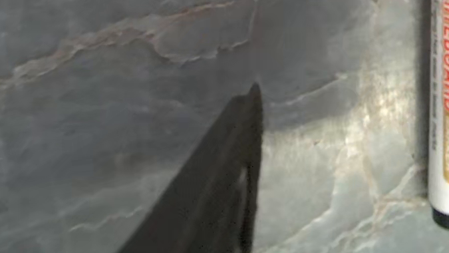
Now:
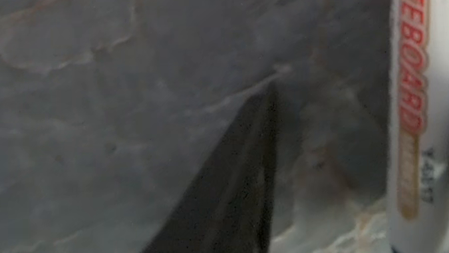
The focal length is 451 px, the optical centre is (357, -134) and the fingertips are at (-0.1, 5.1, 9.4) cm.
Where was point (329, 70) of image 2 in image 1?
[371, 81]
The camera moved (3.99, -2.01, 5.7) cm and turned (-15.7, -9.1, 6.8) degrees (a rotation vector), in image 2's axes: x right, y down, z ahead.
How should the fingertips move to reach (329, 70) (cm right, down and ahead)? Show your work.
Same point in image 1: (371, 81)
Lens distortion: small
Corrected for the turn = (371, 81) rotated by (15.7, 9.1, -6.8) degrees = (457, -60)
Parallax in y = -60 - 70 = -130 px
Pixels from centre = -60 - (-134) = 74 px
Depth = (focal length · move down - pixels from centre · move ahead) / parallax = (451 · (-2.01) - 74 · 5.7) / (-130) = (-906.51 - 421.8) / (-130) = -1328.31 / (-130) = 10.2 cm
Right of the camera ≈ -0.6 cm
Down from the camera ≈ 4.3 cm
Offset = (right, down, depth) - fingertips = (-0.6, 4.3, 10.2) - (-0.1, 5.1, 9.4) = (-0.5, -0.8, 0.8) cm
Is that point where the fingertips would close? maybe
